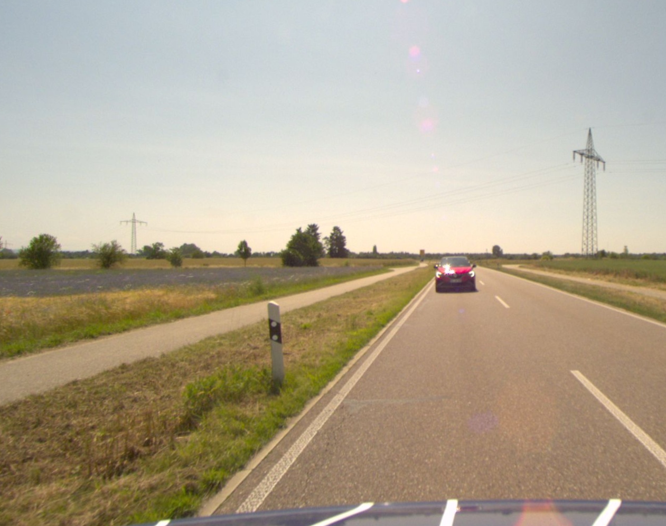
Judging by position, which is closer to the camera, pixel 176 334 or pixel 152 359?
pixel 152 359

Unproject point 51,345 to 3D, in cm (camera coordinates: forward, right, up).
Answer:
(1144, -534, -166)

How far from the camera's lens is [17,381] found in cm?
884

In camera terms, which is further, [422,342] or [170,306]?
[170,306]

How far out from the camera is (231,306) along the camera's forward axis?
19.0 metres

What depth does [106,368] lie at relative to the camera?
9330mm

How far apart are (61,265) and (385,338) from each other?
2955 inches

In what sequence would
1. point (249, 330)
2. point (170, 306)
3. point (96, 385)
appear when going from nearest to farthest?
1. point (96, 385)
2. point (249, 330)
3. point (170, 306)

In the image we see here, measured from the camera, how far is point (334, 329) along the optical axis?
478 inches

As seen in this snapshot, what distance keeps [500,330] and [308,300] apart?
12245mm

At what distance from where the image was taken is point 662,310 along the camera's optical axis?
37.6 ft

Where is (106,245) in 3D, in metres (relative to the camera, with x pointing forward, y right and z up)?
(78.29, -29.97, 2.42)

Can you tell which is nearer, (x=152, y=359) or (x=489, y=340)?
(x=489, y=340)

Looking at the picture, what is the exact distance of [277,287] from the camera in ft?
85.1

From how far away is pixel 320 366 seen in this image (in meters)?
7.68

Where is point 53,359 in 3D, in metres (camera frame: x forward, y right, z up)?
(10.75, -4.98, -1.82)

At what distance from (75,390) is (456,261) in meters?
18.6

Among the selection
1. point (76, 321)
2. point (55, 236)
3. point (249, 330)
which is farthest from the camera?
point (55, 236)

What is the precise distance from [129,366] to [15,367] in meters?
2.17

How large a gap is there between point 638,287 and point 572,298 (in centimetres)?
1062

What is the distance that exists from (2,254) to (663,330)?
8111 cm

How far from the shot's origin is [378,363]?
25.4 ft

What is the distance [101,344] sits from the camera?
40.1ft
